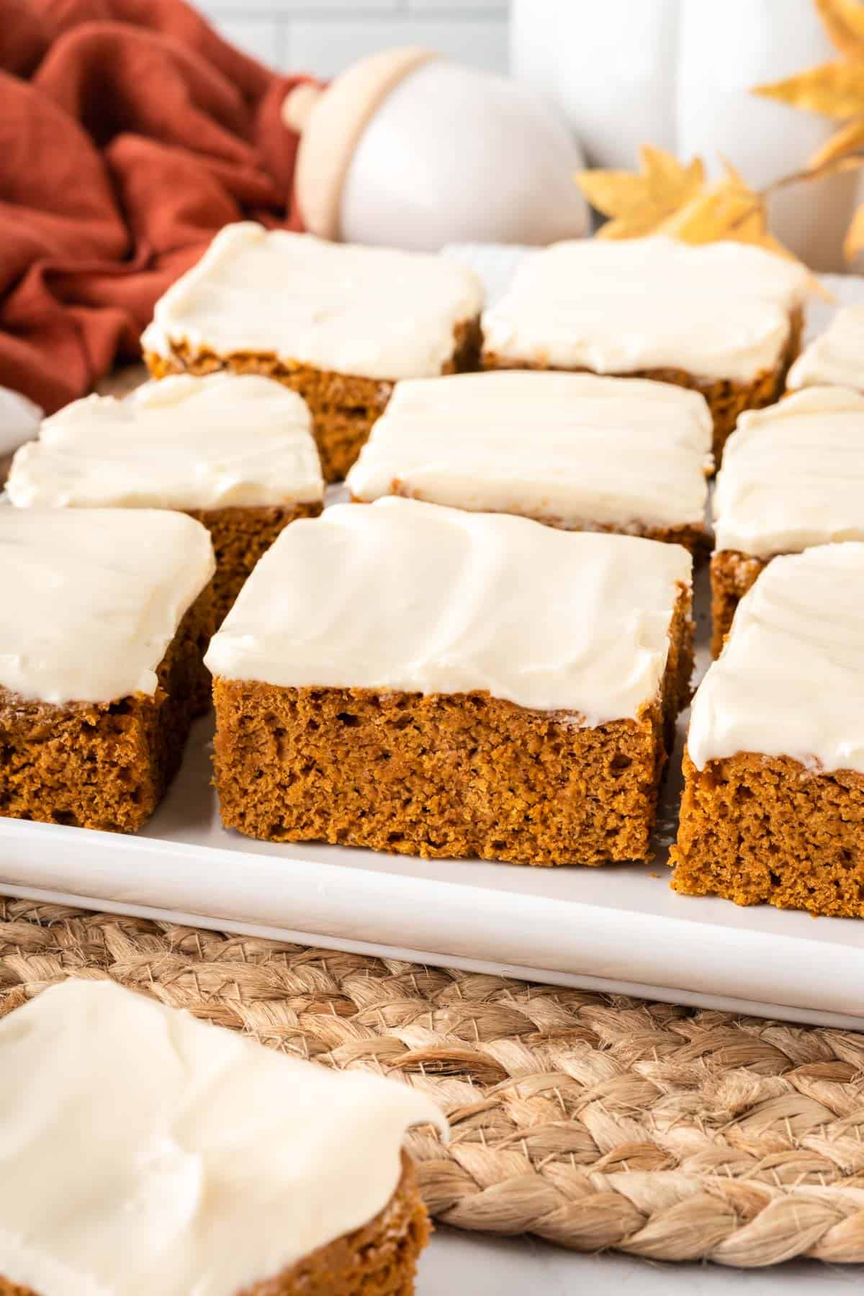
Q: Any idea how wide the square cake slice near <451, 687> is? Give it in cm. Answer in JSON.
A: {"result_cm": 6.9}
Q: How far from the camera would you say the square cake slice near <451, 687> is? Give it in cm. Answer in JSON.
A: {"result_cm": 34.1}
